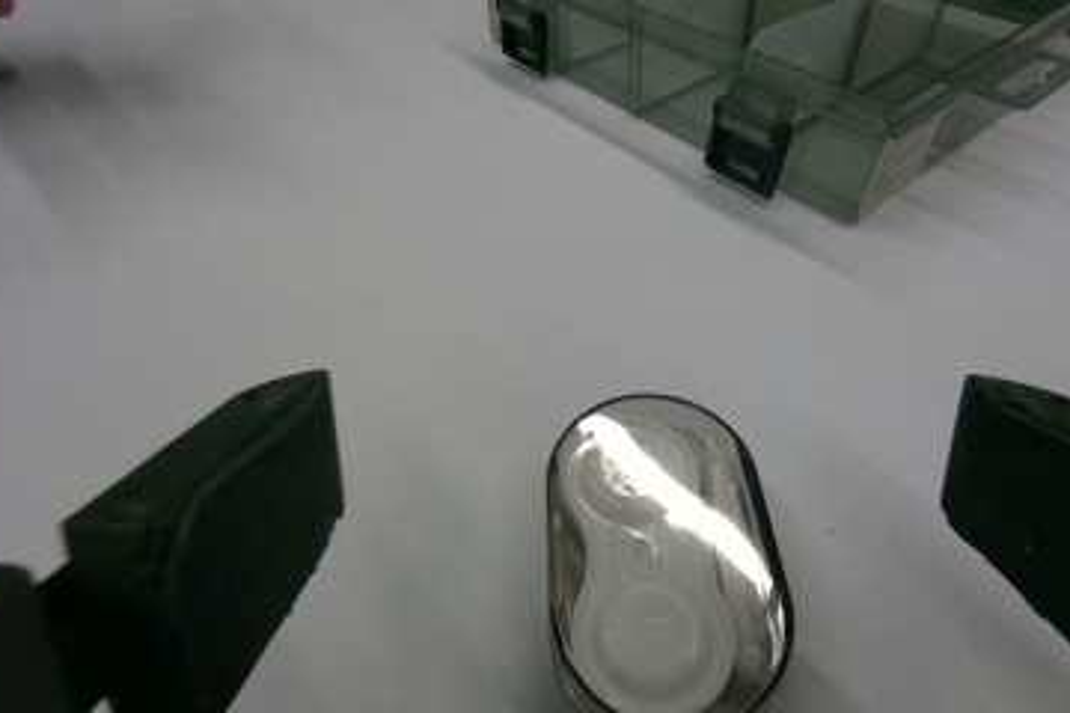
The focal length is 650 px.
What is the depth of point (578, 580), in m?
0.11
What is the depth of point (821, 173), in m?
0.20
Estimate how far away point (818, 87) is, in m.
0.18
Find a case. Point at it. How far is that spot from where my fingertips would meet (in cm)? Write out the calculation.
Where the fingertips would meet: at (635, 393), depth ≈ 11.2 cm
Case: at (667, 562), depth ≈ 11.0 cm
Forward = object depth − fingertip depth = 11.0 − 11.2 = -0.2 cm
Right of the fingertips ≈ 0.5 cm
Down from the fingertips ≈ 2.9 cm
Straight-line distance = √(forward² + right² + down²) = √((-0.2)² + 0.5² + 2.9²) = 2.9 cm
